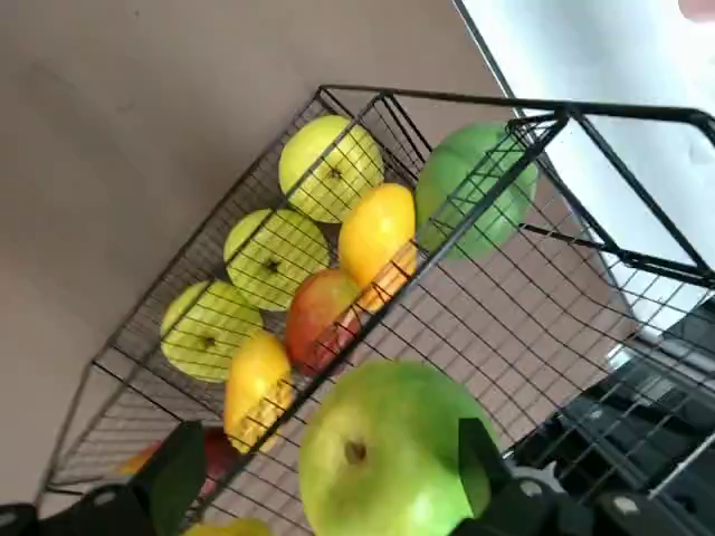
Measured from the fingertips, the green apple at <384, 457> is 2 cm away.
